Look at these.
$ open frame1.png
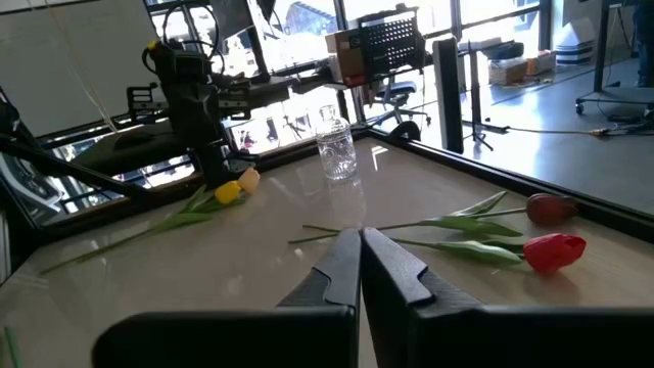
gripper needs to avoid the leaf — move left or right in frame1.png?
left
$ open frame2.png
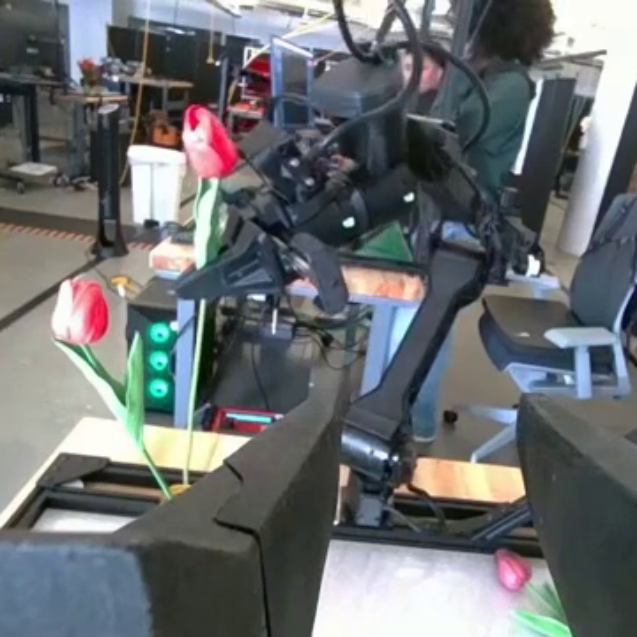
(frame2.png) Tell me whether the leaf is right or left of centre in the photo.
left
